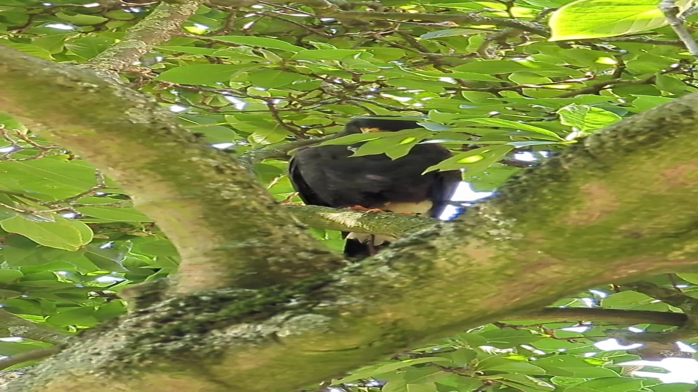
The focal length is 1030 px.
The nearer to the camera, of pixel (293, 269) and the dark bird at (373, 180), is pixel (293, 269).
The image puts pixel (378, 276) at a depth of twenty-four inches.
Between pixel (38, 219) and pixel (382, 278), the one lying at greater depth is pixel (38, 219).
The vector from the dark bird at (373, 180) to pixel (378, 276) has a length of twenty-two inches.
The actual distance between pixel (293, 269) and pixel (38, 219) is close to nine inches.
